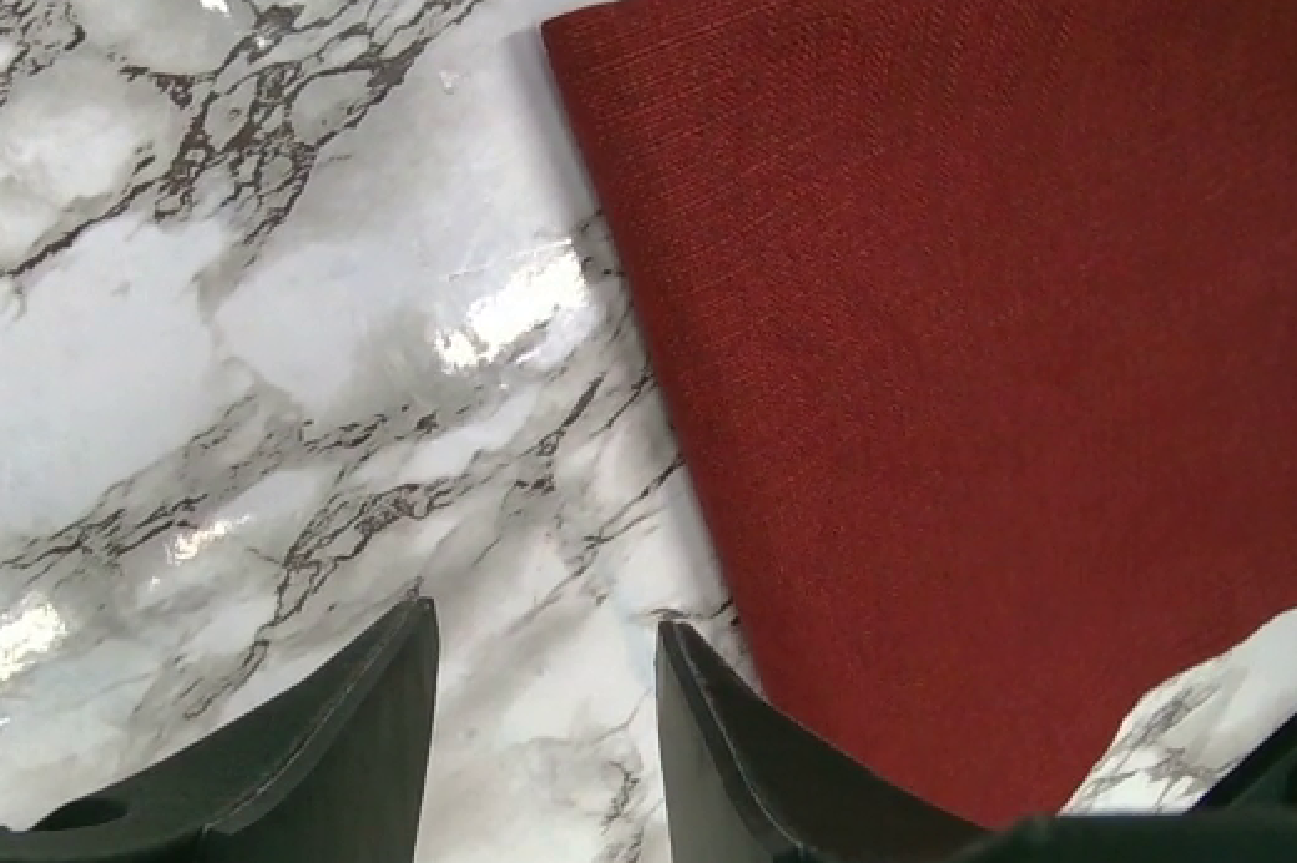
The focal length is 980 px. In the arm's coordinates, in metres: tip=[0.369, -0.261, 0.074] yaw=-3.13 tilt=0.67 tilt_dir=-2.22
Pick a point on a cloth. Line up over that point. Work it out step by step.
Cloth: at (986, 195)
Where the gripper would land: (430, 528)
Error right in the picture ≈ 0.131 m
Error up in the picture ≈ 0.060 m
Picture right, in the arm's axes = (cos(yaw), sin(yaw)) = (cos(-3.13), sin(-3.13)) = (-1.000, -0.012)
Picture up, in the arm's axes = (-sin(yaw), cos(yaw)) = (0.012, -1.000)
Move = error right * picture right + error up * picture up = 0.131 * (-1.000, -0.012) + 0.060 * (0.012, -1.000) = (-0.130, -0.062) m
Target = tip + move = (0.369, -0.261) + (-0.130, -0.062) = (0.239, -0.323) m
Length of the move = sqrt((-0.130)^2 + (-0.062)^2) = 0.144 m
Lined up before the move (within 0.02 m)? 0.144 >= 0.02, so no
